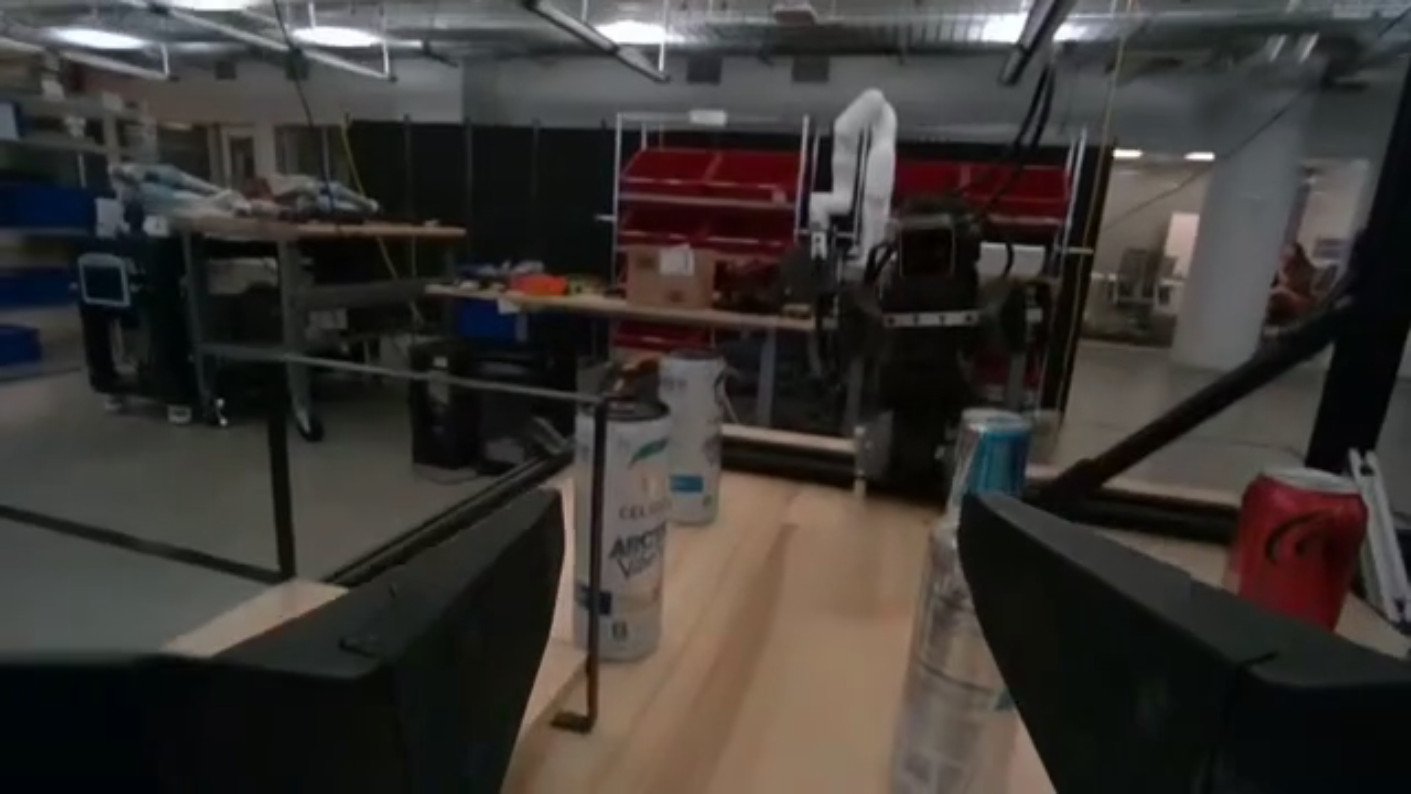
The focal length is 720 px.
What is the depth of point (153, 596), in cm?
202.5
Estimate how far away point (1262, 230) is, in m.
4.148
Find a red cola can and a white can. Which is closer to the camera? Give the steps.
Red cola can: at (1290, 565), depth ≈ 47.7 cm
White can: at (693, 367), depth ≈ 60.9 cm
Comparison: 47.7 < 60.9
Answer: red cola can
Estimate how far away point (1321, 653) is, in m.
0.061
